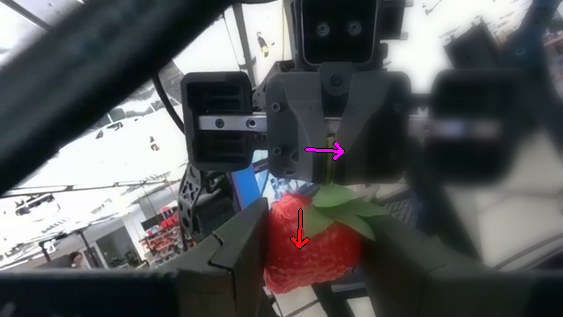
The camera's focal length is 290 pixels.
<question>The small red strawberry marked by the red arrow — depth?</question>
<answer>9 cm.</answer>
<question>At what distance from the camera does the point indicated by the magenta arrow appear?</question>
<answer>10 cm.</answer>
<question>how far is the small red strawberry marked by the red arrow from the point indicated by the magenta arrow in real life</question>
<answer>3 cm.</answer>
